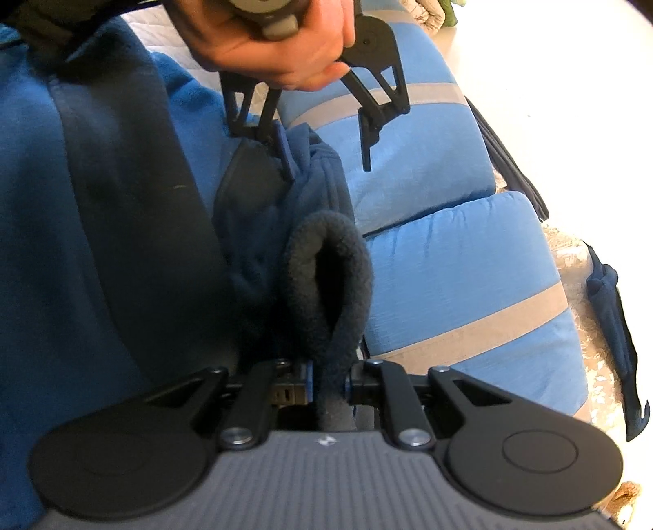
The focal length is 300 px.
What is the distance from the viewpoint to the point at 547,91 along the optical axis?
0.57 meters

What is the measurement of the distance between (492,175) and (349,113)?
24.1 cm

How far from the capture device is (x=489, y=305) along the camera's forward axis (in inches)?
12.84

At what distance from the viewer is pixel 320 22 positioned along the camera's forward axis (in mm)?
110

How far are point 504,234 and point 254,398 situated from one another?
38.2cm

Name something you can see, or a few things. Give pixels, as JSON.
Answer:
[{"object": "cuff", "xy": [327, 294]}]

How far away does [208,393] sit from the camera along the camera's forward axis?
72mm

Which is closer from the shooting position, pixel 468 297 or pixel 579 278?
pixel 468 297

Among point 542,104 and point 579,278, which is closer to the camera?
point 579,278

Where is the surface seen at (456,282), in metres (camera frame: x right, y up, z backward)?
(0.153, -0.006, -0.338)

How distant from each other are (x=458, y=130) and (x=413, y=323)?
287 millimetres

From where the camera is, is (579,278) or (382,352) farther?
(579,278)

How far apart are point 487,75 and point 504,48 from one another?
15.0 cm

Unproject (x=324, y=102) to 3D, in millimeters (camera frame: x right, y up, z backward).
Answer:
(-4, 245, -378)

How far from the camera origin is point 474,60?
655 millimetres

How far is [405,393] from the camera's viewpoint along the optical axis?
0.08 metres

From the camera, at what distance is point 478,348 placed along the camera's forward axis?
31.6cm

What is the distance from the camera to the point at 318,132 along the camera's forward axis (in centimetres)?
37.8
